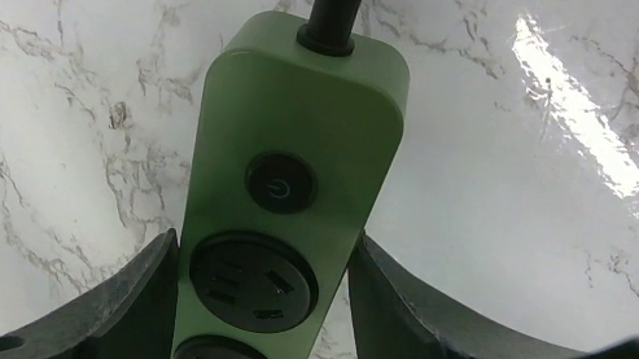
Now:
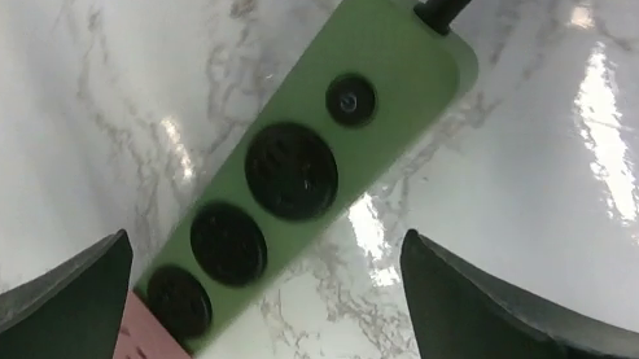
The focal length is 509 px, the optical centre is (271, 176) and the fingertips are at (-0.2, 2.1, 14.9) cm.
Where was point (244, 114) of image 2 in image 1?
[152, 212]
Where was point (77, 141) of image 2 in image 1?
[19, 284]
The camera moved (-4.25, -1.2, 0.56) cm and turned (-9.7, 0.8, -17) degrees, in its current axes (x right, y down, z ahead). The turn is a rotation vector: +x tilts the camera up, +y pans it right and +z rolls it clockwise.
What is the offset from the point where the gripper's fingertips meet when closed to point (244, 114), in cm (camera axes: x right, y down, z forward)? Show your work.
Same point in image 1: (152, 212)
Lens distortion: small
Without the rotation = (152, 212) rotated by (9.7, -0.8, 17) degrees = (151, 89)
Shift in x = 151 - 244 = -93 px
Pixels from centre = 151 - 271 = -120 px
Depth = (focal length * move right - pixels from centre * move ahead) / shift = (509 * (-4.25) - (-120) * 0.56) / (-93) = (-2163.25 - (-67.2)) / (-93) = -2096.05 / (-93) = 22.5 cm
Right of the camera = (x - centre x) * depth / focal length = (244 - 271) * 22.5 / 509 = -1.2 cm
Down from the camera = (y - centre y) * depth / focal length = (114 - 176) * 22.5 / 509 = -2.7 cm
From the fingertips = (right, down, depth) - fingertips = (-1.2, -2.7, 22.5) - (-0.2, 2.1, 14.9) = (-1.0, -4.8, 7.6) cm
Between the fingers? no
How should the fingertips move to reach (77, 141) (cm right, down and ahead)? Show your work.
Same point in image 1: (19, 284)
Lens distortion: small
Without the rotation = (19, 284) rotated by (9.7, -0.8, 17) degrees = (5, 119)
Shift in x = 5 - 77 = -72 px
Pixels from centre = 5 - 271 = -266 px
Depth = (focal length * move right - pixels from centre * move ahead) / shift = (509 * (-4.25) - (-266) * 0.56) / (-72) = (-2163.25 - (-148.96)) / (-72) = -2014.29 / (-72) = 28.0 cm
Right of the camera = (x - centre x) * depth / focal length = (77 - 271) * 28.0 / 509 = -10.7 cm
Down from the camera = (y - centre y) * depth / focal length = (141 - 176) * 28.0 / 509 = -1.9 cm
From the fingertips = (right, down, depth) - fingertips = (-10.7, -1.9, 28.0) - (-0.2, 2.1, 14.9) = (-10.5, -4.0, 13.1) cm
Between the fingers? no
